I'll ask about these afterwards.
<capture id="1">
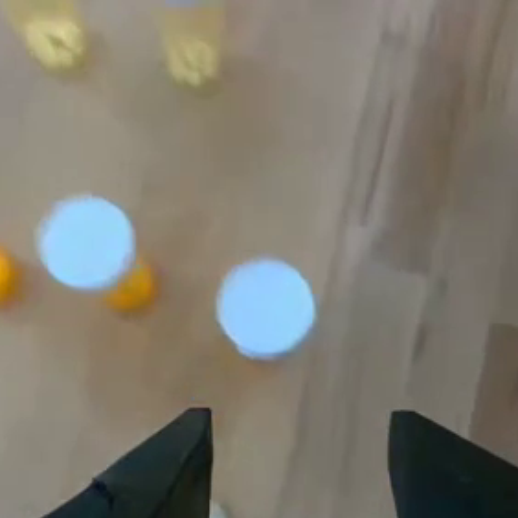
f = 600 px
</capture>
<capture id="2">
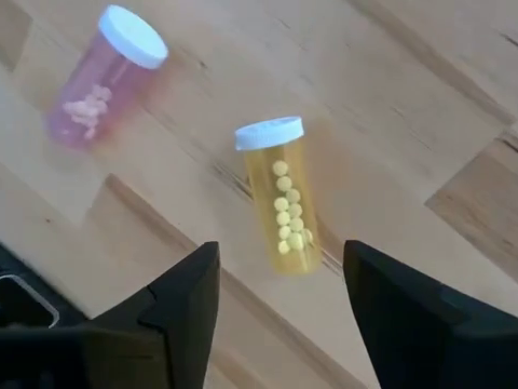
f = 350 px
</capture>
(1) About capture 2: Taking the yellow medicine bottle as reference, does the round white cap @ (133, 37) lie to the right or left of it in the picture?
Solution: Left
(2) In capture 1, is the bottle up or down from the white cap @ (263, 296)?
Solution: Up
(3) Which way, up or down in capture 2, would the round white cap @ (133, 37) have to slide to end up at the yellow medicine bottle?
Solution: Down
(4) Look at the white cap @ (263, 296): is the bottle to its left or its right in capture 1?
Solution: Left
